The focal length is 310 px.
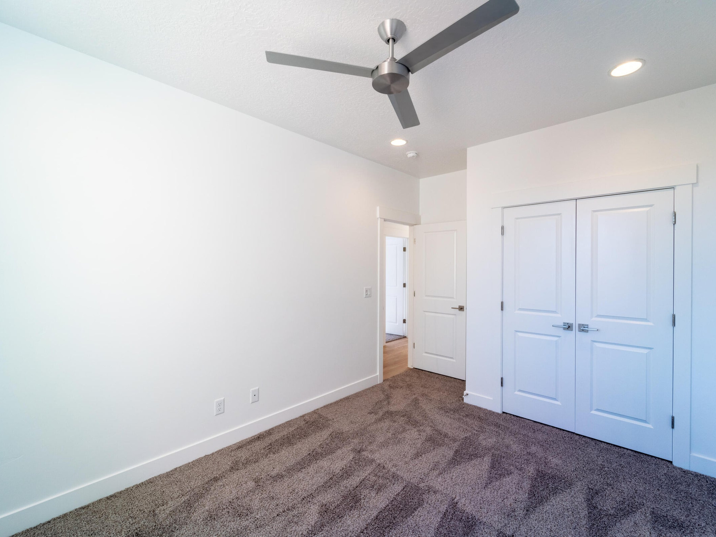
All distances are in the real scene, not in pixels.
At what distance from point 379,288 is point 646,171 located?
8.52 feet

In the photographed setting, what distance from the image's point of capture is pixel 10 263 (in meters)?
1.65

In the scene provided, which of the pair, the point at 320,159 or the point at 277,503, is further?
the point at 320,159

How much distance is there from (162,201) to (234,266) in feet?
2.27

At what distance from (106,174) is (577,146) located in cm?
358

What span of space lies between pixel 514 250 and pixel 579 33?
1757mm

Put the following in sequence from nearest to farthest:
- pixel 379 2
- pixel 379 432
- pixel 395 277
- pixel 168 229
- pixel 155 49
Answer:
1. pixel 379 2
2. pixel 155 49
3. pixel 168 229
4. pixel 379 432
5. pixel 395 277

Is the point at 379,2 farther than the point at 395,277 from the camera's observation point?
No

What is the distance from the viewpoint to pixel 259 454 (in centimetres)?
240

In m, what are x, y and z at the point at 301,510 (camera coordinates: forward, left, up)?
(1.84, 0.34, -1.43)

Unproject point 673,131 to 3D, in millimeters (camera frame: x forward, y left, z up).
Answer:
(2329, -2301, 997)

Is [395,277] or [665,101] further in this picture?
[395,277]

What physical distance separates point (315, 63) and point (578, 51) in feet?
5.09

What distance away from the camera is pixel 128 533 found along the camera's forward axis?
1.67 meters

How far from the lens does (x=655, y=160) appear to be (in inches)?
94.2

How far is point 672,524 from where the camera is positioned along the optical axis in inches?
70.2

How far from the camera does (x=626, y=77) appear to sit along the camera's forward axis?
6.95 feet

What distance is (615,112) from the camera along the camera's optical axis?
8.32 ft

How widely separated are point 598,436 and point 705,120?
2.50 meters

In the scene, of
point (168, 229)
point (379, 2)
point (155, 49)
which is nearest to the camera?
point (379, 2)

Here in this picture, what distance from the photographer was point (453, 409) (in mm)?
3168

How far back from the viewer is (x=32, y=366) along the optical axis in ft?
5.61

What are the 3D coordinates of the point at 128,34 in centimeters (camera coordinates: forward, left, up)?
(169, 126, 129)
